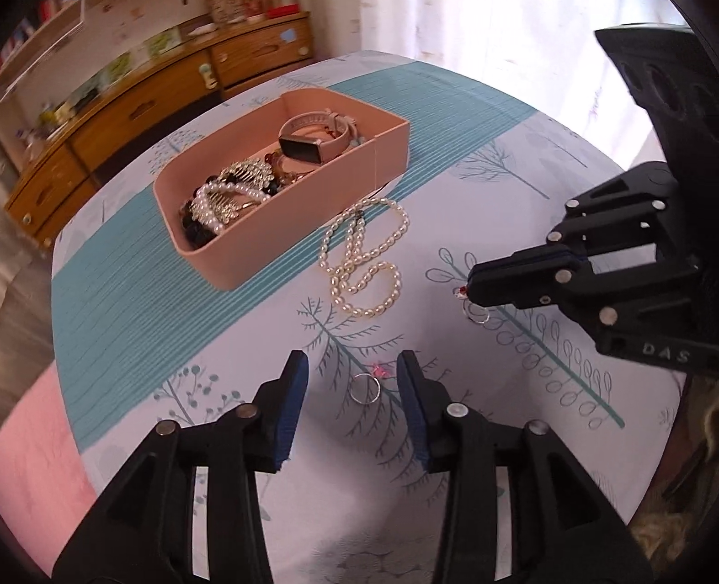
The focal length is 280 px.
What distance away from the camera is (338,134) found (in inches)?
9.23

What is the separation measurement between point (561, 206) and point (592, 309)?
0.594ft

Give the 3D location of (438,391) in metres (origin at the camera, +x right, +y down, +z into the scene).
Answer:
(0.026, 0.033, 0.088)

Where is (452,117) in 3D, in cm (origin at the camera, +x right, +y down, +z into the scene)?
(10.8, -19.9, 26.6)

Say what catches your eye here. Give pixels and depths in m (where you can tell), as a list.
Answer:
- tablecloth (345, 481): 0.121 m
- thin silver ring (365, 388)

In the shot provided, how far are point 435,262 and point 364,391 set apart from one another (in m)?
0.092

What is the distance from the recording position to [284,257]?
183mm

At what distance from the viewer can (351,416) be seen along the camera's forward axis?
0.449 ft

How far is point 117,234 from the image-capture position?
208mm

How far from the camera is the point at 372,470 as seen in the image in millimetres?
123

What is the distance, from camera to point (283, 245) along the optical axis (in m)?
0.178

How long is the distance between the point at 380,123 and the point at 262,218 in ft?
0.413

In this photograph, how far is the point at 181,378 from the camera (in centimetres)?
14.6

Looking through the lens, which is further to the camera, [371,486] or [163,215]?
[163,215]

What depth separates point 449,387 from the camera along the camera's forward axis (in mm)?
141

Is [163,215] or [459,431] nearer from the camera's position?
[459,431]

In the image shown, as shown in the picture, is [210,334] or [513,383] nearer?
[513,383]

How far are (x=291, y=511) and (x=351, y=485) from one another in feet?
0.120
